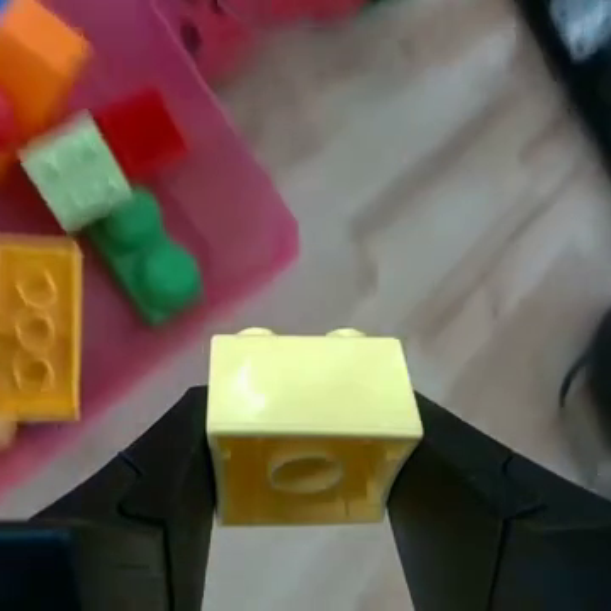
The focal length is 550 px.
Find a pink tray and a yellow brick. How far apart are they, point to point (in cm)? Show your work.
Pink tray: at (228, 214), depth ≈ 27.1 cm
Yellow brick: at (314, 423), depth ≈ 8.2 cm
Offset across the image ≈ 6.7 cm
Depth offset = 27.1 - 8.2 = 18.9 cm
Distance = √(offset across the image² + depth offset²) = √(6.7² + 18.9²) = 20.1 cm
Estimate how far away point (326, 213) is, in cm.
34.1
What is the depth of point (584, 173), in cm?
47.3
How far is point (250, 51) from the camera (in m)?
0.33
